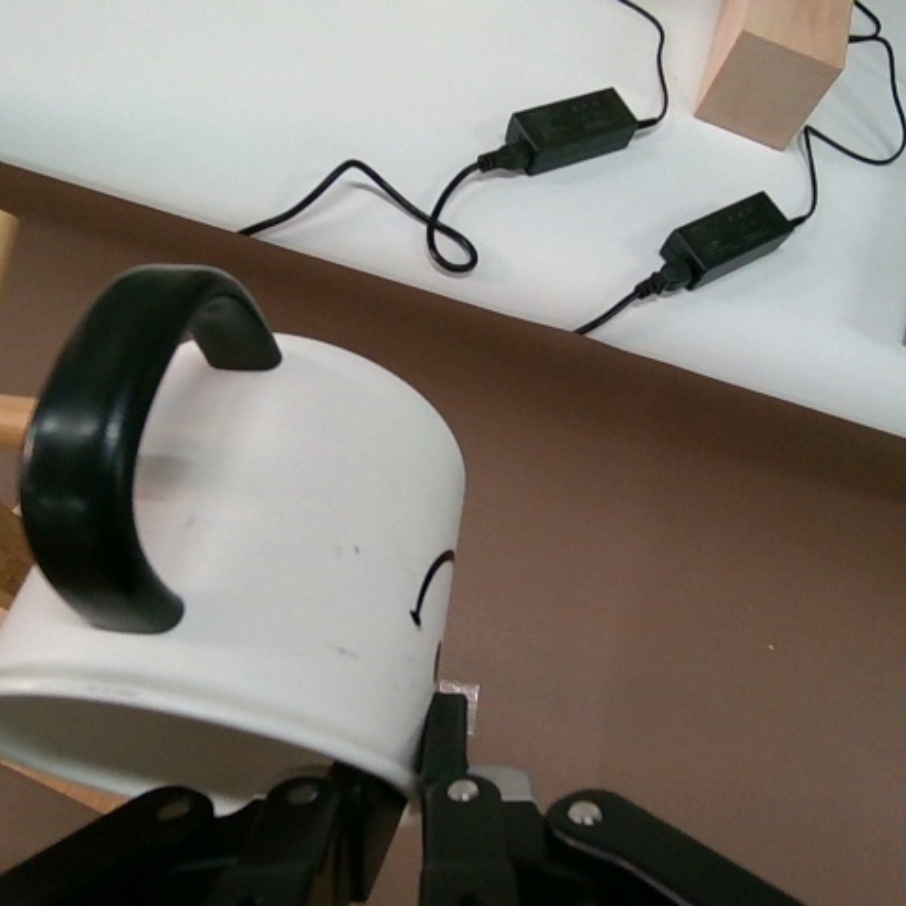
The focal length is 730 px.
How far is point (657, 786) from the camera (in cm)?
44.0
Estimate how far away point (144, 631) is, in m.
0.114
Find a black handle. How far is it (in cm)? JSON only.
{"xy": [91, 410], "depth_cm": 9.2}
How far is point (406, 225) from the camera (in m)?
0.578
